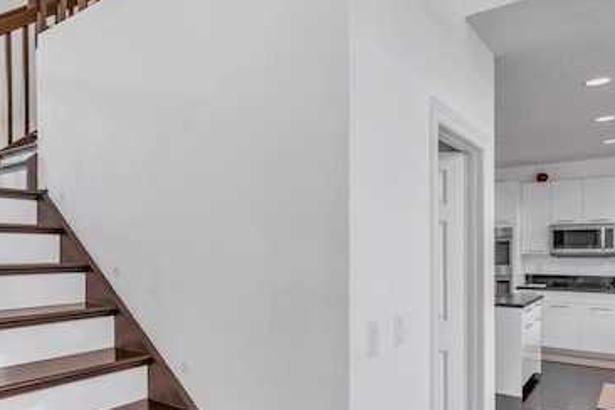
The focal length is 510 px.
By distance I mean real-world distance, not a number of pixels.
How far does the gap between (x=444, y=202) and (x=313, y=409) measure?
5.89 feet

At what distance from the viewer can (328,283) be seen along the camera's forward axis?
1709mm

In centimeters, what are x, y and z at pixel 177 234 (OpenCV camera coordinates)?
(-57, 13, 222)

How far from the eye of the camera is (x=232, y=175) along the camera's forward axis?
2024 mm

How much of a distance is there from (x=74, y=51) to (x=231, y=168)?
1445mm

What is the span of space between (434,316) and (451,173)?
1.10m

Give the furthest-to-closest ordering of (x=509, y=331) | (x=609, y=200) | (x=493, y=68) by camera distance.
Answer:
(x=609, y=200) → (x=509, y=331) → (x=493, y=68)

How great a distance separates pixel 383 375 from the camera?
1870 mm

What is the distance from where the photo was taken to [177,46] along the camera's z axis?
230cm

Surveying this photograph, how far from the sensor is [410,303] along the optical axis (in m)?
2.13

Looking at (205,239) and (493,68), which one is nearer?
(205,239)

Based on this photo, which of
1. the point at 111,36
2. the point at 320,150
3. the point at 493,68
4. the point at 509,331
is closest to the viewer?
the point at 320,150

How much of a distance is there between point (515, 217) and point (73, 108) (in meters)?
6.50

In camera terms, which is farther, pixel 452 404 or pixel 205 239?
pixel 452 404

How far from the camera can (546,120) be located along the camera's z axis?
17.0 feet

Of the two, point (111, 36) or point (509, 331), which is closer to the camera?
point (111, 36)

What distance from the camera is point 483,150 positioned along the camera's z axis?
122 inches

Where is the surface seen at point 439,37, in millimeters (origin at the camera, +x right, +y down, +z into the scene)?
(612, -767, 2529)

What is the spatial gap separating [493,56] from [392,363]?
2.31m

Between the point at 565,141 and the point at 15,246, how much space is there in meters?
5.83

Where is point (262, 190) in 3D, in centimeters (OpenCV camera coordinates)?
(-17, -5, 191)

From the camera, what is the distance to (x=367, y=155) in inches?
71.4

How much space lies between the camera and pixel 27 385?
5.75 feet
